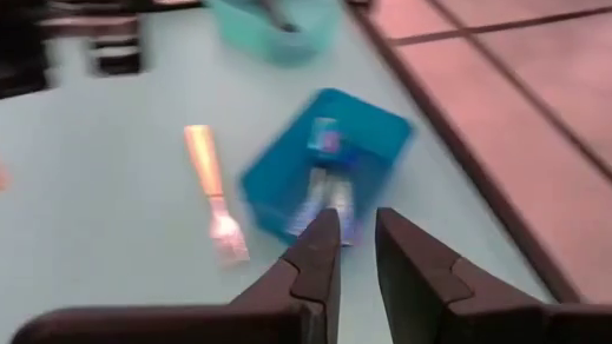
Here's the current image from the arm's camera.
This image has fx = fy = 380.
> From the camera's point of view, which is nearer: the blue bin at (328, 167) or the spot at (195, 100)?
blue bin at (328, 167)
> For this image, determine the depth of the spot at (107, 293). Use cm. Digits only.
36.8
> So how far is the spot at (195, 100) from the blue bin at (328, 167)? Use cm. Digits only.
22.1
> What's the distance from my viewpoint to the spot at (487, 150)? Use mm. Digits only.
1590
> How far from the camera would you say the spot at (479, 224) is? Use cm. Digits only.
43.0
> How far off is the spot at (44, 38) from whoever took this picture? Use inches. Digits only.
7.6
